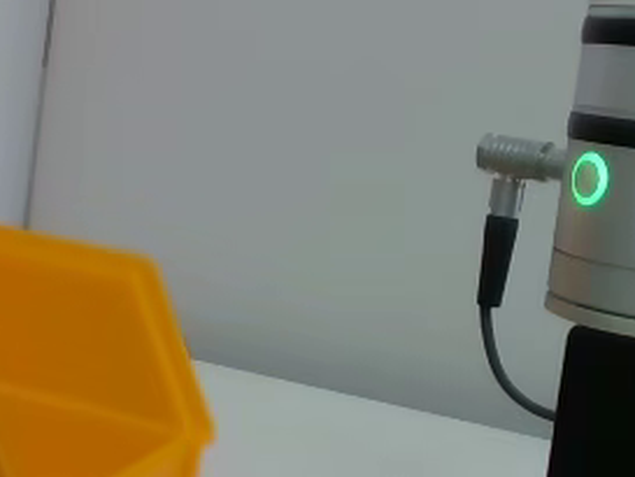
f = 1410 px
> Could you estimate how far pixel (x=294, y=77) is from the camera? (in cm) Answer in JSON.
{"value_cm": 86.9}
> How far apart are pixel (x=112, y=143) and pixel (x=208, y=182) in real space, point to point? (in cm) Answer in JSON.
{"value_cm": 6.7}
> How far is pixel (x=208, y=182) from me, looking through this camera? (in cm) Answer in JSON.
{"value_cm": 89.2}
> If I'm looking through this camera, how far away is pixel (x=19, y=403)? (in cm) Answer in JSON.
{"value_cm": 54.5}
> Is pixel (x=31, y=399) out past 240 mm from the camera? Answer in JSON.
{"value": true}
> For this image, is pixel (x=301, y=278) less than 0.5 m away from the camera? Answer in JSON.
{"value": false}
